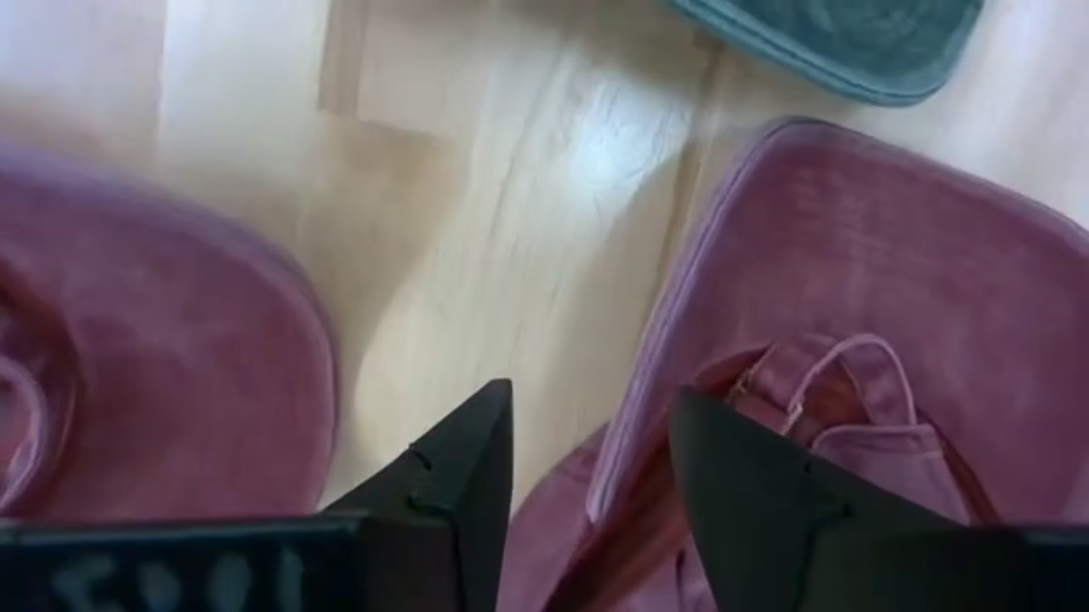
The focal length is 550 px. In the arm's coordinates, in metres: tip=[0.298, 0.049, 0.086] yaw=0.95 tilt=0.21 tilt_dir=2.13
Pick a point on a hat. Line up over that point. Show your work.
Hat: pixel (167, 396)
Spot straight below the gripper: (559, 327)
Offset right in the picture ≈ -0.130 m
Offset up in the picture ≈ -0.019 m
Picture right, in the arm's axes = (cos(yaw), sin(yaw)) = (cos(0.95), sin(0.95)) = (0.582, 0.813)
Picture up, in the arm's axes = (-sin(yaw), cos(yaw)) = (-0.813, 0.582)
Move = offset right * picture right + offset up * picture up = -0.130 * (0.582, 0.813) + (-0.019) * (-0.813, 0.582) = (-0.060, -0.117) m
Goal = tip + move = (0.298, 0.049) + (-0.060, -0.117) = (0.238, -0.068) m
Length of the move = sqrt((-0.060)^2 + (-0.117)^2) = 0.131 m
Lined up already (within 0.02 m)? 0.131 >= 0.02, so no
